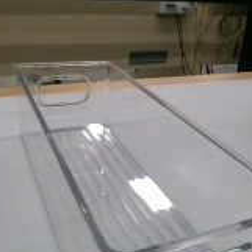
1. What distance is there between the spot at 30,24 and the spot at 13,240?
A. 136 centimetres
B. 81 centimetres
A. 136 centimetres
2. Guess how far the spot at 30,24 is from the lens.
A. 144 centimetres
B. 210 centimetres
A. 144 centimetres
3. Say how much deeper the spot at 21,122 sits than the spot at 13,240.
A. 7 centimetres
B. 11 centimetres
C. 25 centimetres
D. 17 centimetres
B. 11 centimetres
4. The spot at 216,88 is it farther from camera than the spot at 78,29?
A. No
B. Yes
A. No
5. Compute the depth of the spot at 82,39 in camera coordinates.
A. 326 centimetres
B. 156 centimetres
B. 156 centimetres
